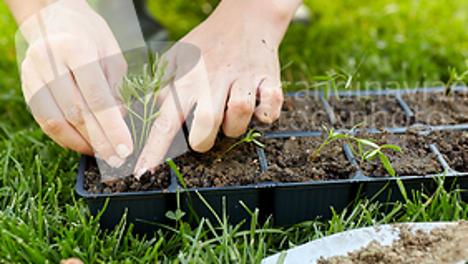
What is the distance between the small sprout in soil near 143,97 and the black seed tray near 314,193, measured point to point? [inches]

Roughly 5.4 inches

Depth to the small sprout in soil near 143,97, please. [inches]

Roughly 22.8 inches

